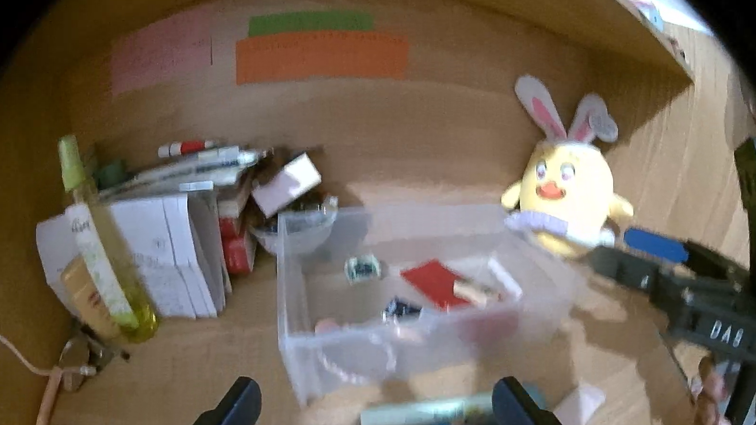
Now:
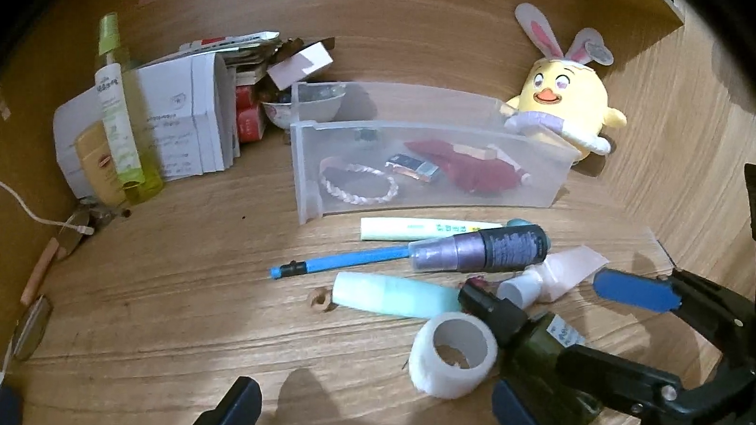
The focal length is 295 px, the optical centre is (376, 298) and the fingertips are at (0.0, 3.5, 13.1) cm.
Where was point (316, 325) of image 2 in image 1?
out of view
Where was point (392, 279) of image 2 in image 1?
out of view
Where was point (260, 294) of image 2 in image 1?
out of view
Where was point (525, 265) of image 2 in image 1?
out of view
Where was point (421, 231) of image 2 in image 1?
[420, 419]
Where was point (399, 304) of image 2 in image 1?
out of view
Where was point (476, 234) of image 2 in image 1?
out of view
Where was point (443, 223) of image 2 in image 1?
[442, 407]
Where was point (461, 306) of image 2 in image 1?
out of view
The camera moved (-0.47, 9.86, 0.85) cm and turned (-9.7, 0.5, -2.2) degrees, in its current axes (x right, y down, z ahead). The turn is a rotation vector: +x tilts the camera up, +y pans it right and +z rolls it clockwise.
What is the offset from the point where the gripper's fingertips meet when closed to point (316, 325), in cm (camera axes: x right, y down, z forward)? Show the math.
Match in image 1: out of view, so can't triangulate
Depth by eye ≈ 15.6 cm
Right of the camera = (x - centre x) × depth / focal length = (316 - 376) × 15.6 / 295 = -3.2 cm
Down from the camera = (y - centre y) × depth / focal length = (325 - 298) × 15.6 / 295 = 1.4 cm
Offset = (right, down, depth) - fingertips = (-3.2, 1.4, 15.6) - (0.0, 3.5, 13.1) = (-3.2, -2.1, 2.5) cm
Between the fingers? no
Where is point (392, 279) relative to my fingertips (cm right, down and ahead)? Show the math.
Match in image 1: out of view, so can't triangulate
Depth by eye ≈ 16.4 cm
Right of the camera = (x - centre x) × depth / focal length = (392 - 376) × 16.4 / 295 = 0.9 cm
Down from the camera = (y - centre y) × depth / focal length = (279 - 298) × 16.4 / 295 = -1.1 cm
Offset = (right, down, depth) - fingertips = (0.9, -1.1, 16.4) - (0.0, 3.5, 13.1) = (0.9, -4.6, 3.3) cm
Between the fingers? no
